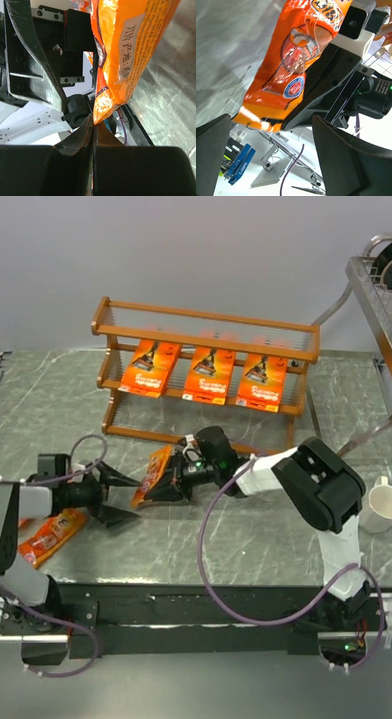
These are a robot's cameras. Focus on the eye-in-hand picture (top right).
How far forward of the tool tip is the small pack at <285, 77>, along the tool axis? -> 1.2 centimeters
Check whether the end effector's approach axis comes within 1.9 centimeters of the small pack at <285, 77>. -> no
